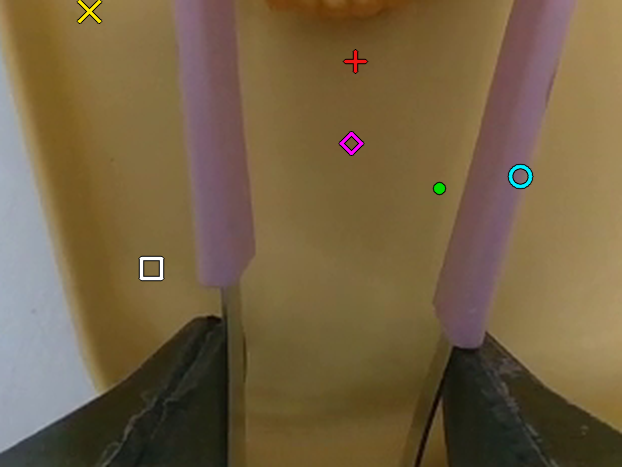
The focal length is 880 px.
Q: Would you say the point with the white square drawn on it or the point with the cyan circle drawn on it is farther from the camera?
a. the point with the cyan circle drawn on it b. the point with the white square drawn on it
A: b
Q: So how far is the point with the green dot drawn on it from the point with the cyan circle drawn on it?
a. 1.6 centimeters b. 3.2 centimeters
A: a
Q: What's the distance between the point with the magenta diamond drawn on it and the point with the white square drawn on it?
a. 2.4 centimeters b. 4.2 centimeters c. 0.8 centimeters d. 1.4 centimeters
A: b
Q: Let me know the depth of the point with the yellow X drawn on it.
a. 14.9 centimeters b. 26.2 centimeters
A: a
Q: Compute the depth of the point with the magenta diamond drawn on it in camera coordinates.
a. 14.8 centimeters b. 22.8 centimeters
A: a
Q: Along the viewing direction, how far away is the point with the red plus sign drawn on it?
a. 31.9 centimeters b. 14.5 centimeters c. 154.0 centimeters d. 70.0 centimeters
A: b
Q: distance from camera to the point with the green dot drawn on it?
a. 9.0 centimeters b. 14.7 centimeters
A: b
